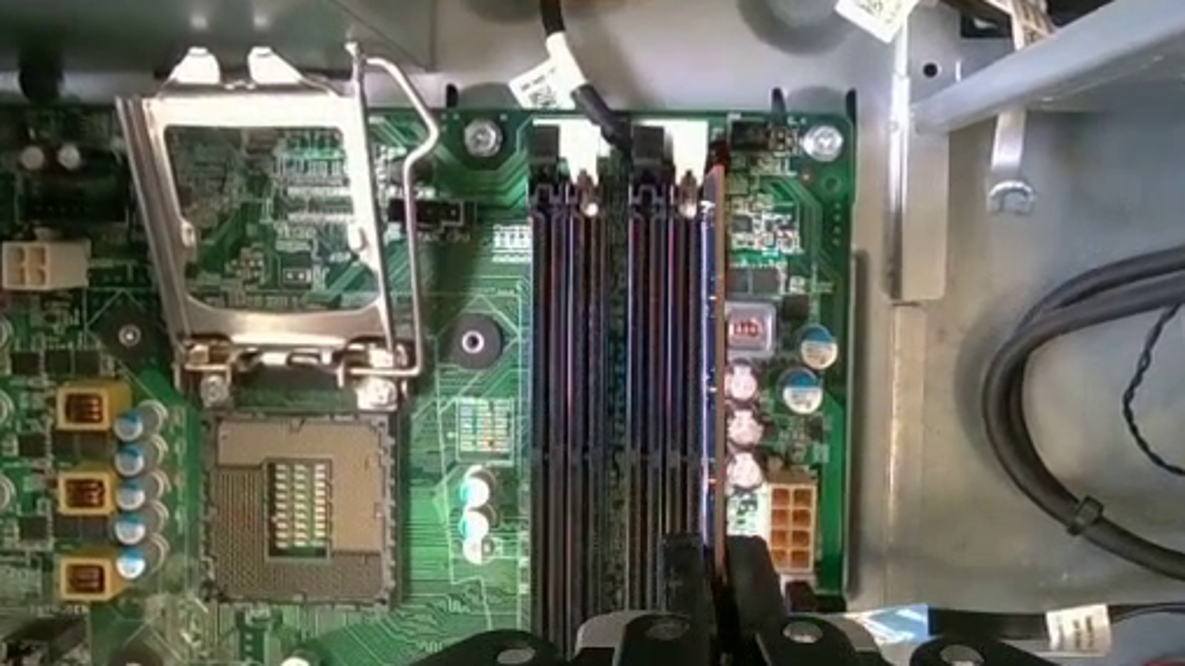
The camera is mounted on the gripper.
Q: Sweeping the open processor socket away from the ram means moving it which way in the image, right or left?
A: left
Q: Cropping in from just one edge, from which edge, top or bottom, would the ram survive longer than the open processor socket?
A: bottom
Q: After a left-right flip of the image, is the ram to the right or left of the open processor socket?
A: left
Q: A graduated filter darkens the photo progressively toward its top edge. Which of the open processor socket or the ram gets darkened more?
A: the ram
